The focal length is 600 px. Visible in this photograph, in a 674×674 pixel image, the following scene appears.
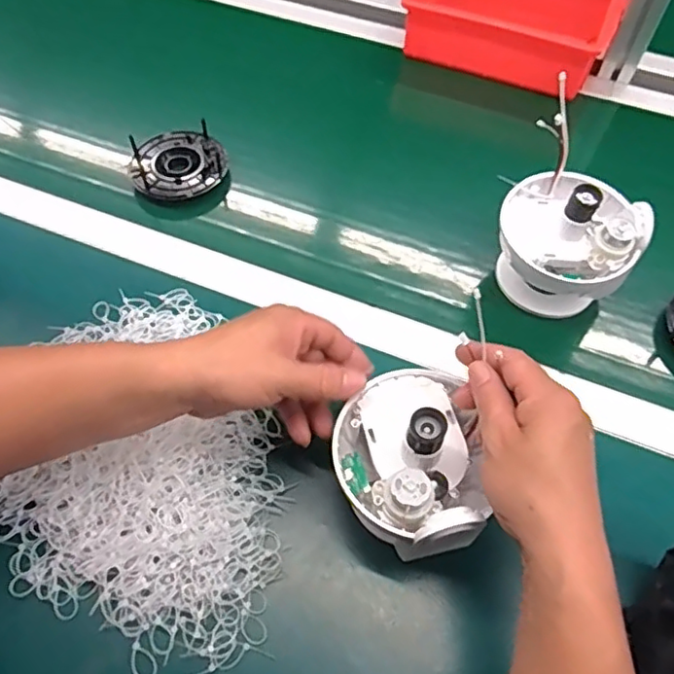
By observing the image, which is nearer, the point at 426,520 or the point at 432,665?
the point at 426,520

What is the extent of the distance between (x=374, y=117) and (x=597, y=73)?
0.28 m

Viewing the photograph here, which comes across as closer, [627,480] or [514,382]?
[514,382]

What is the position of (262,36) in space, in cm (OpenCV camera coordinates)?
(-10.4, -41.6, 82.7)

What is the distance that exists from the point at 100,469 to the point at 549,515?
1.025ft

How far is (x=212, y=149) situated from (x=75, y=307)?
0.23m

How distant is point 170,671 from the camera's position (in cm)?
39.7

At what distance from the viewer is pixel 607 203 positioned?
0.55 metres

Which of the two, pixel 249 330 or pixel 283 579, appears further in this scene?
pixel 283 579

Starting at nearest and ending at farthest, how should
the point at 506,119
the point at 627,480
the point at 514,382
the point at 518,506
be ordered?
the point at 518,506 → the point at 514,382 → the point at 627,480 → the point at 506,119

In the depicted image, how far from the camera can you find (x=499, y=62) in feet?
2.41

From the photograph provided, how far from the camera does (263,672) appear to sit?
399 millimetres

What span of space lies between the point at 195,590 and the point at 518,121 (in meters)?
0.64

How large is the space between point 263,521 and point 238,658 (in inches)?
3.54

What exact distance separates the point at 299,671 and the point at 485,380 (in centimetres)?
22.7

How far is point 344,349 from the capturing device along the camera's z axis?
44.3cm

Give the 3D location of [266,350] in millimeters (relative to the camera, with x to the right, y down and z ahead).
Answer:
(-46, 9, 384)

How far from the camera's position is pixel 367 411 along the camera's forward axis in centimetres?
43.1

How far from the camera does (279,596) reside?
424 mm

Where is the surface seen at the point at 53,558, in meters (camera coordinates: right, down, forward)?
(-0.202, 0.157, 0.425)

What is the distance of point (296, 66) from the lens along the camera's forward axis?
0.82m

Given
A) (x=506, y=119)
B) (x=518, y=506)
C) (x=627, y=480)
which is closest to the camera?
(x=518, y=506)

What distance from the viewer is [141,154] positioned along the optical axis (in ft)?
2.09
